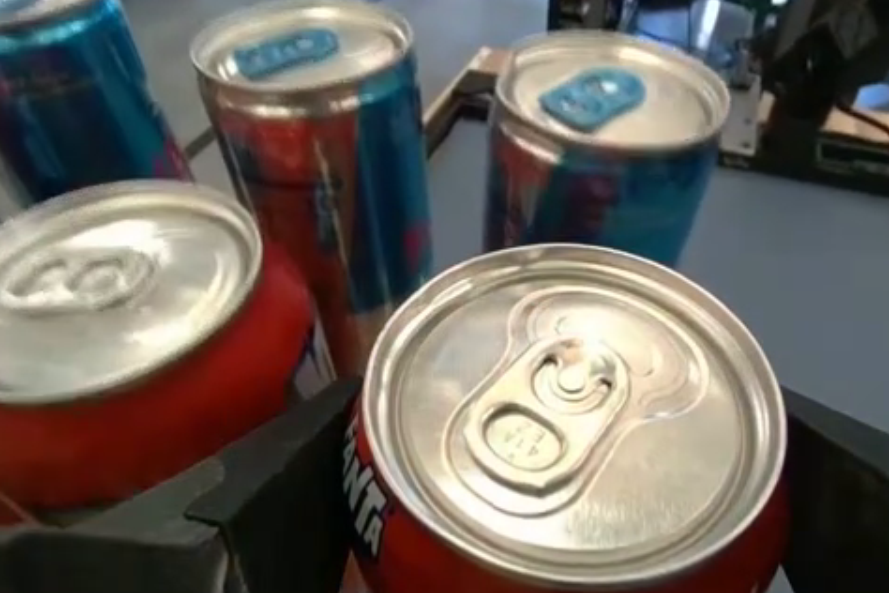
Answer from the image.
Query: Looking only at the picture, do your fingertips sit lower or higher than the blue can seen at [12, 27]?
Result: Lower
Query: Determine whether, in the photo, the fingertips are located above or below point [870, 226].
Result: Below
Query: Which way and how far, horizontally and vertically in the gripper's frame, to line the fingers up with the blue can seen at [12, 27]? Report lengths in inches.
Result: 5.2 inches left; 2.7 inches up
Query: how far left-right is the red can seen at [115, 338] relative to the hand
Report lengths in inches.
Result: 2.8 inches left
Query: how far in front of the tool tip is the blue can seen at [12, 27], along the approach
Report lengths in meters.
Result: Approx. 0.068 meters
